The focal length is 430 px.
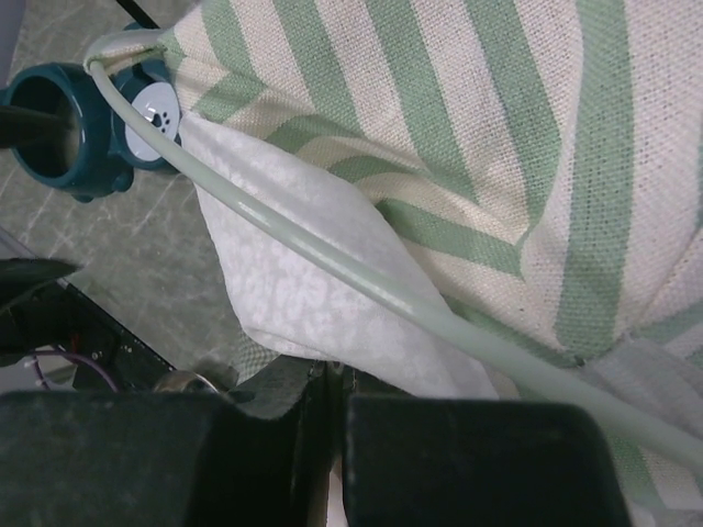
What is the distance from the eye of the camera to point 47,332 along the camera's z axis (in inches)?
21.78

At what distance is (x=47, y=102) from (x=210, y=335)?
36.1 centimetres

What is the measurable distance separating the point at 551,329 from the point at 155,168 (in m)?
0.492

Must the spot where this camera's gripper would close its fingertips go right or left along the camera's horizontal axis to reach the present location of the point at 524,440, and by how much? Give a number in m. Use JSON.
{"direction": "right", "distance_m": 0.017}

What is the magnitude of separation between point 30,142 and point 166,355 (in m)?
0.330

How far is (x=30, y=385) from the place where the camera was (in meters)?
0.637

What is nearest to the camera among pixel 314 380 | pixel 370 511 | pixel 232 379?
pixel 370 511

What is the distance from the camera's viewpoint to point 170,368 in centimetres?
53.9

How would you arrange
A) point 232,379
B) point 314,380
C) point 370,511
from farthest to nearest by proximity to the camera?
point 232,379, point 314,380, point 370,511

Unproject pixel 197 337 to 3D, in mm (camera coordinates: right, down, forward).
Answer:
(-197, 93, 522)

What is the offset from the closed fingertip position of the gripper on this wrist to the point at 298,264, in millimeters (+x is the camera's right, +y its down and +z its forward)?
(-9, -18, -49)

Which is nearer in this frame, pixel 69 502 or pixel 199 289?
pixel 69 502

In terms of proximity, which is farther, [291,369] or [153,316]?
[153,316]

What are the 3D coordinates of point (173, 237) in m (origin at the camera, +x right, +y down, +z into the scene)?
(-0.227, -0.029, 0.524)

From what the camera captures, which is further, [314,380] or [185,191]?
[185,191]

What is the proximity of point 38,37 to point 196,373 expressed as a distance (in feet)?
1.658

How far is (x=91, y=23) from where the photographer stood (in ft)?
1.787

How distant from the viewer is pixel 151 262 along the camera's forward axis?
0.540 meters

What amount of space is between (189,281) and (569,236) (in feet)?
1.603

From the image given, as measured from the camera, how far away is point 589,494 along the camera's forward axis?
0.029 m

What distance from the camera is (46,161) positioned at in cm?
54.6

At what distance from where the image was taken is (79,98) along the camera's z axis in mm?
475

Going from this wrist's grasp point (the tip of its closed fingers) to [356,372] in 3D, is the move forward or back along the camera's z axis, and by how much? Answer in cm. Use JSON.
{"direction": "back", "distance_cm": 6.1}

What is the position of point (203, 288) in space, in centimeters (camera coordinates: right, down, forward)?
(-18.6, 3.2, 51.3)

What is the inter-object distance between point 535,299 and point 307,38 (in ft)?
0.320

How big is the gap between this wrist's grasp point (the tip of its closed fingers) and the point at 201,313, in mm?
413

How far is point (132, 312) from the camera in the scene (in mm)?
558
